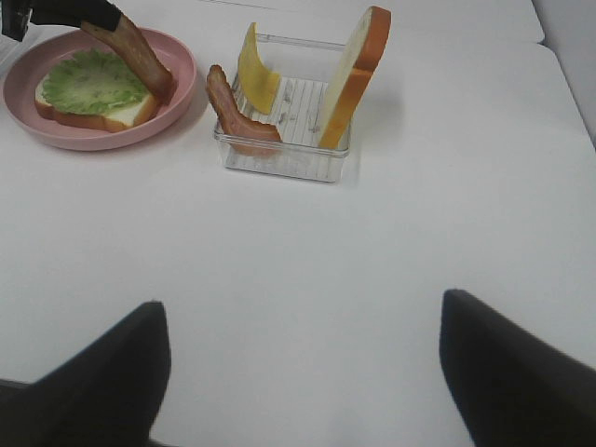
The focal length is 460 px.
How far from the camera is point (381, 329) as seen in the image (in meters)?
0.375

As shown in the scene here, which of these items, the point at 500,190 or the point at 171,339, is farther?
the point at 500,190

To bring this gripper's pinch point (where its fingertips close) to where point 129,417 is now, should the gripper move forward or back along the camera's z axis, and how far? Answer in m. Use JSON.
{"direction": "back", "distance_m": 0.026}

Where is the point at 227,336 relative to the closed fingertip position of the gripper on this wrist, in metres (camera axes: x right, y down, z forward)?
(-0.055, 0.070, 0.244)

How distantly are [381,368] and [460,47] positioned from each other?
0.480m

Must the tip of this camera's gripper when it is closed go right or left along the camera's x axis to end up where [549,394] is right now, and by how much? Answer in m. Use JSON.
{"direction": "right", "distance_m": 0.039}

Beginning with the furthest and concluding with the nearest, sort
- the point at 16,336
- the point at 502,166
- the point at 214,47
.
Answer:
the point at 214,47, the point at 502,166, the point at 16,336

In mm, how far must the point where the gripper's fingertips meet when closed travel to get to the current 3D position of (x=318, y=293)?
276

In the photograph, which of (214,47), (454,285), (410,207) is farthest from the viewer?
(214,47)

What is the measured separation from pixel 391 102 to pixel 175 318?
0.357 meters

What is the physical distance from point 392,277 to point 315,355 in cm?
10.0

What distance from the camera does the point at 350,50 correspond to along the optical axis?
0.467 m

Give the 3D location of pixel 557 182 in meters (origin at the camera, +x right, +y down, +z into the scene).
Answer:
(0.271, -0.026, 0.493)

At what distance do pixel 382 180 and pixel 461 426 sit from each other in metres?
0.238

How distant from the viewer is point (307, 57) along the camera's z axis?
570 millimetres

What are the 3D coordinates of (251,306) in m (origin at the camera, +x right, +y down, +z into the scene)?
(-0.038, 0.082, 0.381)

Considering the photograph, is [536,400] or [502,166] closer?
[536,400]

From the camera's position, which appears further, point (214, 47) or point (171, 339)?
point (214, 47)

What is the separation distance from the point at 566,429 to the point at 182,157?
0.455 meters

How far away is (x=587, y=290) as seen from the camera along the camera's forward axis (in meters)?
0.409

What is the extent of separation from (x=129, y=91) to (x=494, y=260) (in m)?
0.407

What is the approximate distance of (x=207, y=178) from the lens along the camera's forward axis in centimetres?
47.1

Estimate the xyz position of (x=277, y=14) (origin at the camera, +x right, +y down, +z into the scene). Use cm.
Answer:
(-3.0, -27.8, 67.6)

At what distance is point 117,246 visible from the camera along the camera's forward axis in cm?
41.2

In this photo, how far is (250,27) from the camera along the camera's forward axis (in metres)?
0.530

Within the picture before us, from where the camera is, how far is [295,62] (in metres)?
0.578

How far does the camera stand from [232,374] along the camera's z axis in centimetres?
34.5
